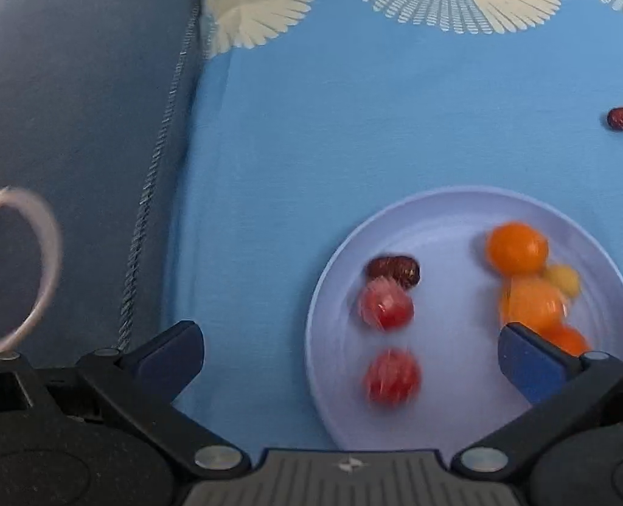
Question: does the surface at column 389, row 265 exceed 10 cm in distance from the camera
Answer yes or no.
Answer: yes

Question: Between the surface at column 389, row 265 and the surface at column 356, row 188, how far is it? No need to be exact.
Answer: ~8 cm

Question: the depth at the surface at column 414, row 88? No need to be exact.
Answer: ~37 cm

Question: What is the direct line distance between the surface at column 134, row 297 and the surface at column 511, row 362? No need to be exact.
Answer: ~22 cm

Question: Need to know if the surface at column 134, row 297 is further from the camera than the surface at column 511, row 362. Answer yes or no.
Answer: yes

Question: At what distance from the camera does the surface at column 356, row 188 appear? No need to be exact.
Answer: ~33 cm

Question: Of the surface at column 300, row 374 and the surface at column 373, row 2, is the latter farther from the camera? Answer yes or no.
Answer: yes

Question: How far are the surface at column 300, row 374 and the surface at column 373, row 2 from each other? No need to be exact.
Answer: ~40 cm

